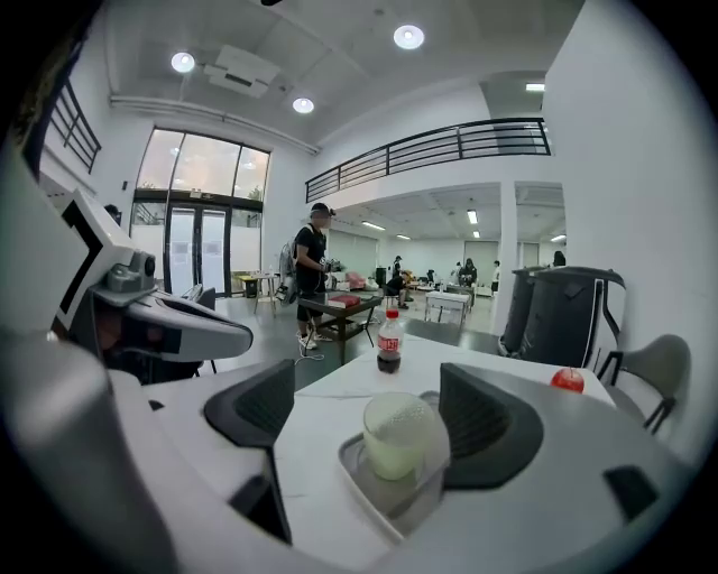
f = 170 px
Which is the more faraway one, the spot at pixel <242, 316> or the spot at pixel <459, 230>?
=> the spot at pixel <459, 230>
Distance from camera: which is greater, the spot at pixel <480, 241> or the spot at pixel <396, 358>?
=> the spot at pixel <480, 241>
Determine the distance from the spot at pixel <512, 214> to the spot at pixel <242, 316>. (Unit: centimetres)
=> 485 centimetres
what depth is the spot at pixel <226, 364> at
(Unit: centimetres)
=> 142 centimetres
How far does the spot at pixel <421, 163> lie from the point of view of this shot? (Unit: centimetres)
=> 280 centimetres
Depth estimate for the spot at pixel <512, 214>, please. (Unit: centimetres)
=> 187 centimetres
